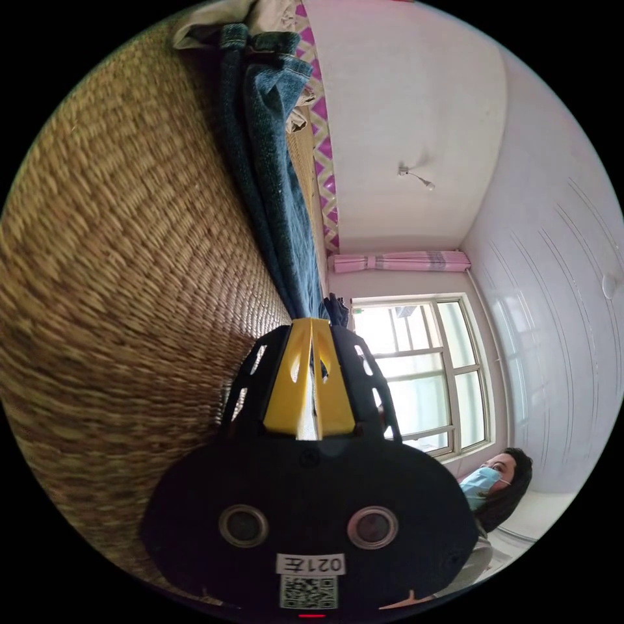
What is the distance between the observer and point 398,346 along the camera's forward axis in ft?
7.03

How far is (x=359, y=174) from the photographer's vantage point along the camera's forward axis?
1572 mm

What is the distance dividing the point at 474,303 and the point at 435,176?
177.3 cm

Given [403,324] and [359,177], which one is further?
[403,324]

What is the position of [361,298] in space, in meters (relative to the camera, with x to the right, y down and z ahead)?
(0.601, -0.204, 2.314)

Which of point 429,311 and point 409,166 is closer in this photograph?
point 409,166

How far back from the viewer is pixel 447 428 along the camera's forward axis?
1538mm

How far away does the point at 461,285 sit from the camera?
7.107 feet

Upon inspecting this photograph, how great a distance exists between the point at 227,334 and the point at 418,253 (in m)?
2.78

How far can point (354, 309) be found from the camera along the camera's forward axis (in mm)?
2313

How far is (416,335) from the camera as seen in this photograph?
217.1 centimetres

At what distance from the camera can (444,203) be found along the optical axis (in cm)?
168.6

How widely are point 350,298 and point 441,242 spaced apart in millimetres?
1713

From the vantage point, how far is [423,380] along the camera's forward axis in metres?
1.90

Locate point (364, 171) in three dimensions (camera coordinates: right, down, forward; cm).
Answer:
(53.1, -150.6, 153.2)

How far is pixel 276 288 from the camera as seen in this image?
0.21 metres

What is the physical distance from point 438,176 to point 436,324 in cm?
185.7

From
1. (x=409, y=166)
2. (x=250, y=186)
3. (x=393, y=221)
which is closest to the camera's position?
(x=250, y=186)

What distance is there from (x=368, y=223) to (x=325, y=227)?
1.847 ft

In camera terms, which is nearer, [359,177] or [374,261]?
[359,177]

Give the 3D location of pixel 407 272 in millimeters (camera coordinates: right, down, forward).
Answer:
(1330, -604, 2368)

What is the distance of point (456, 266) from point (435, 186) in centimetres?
121.8

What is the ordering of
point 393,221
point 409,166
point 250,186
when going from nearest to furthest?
1. point 250,186
2. point 409,166
3. point 393,221
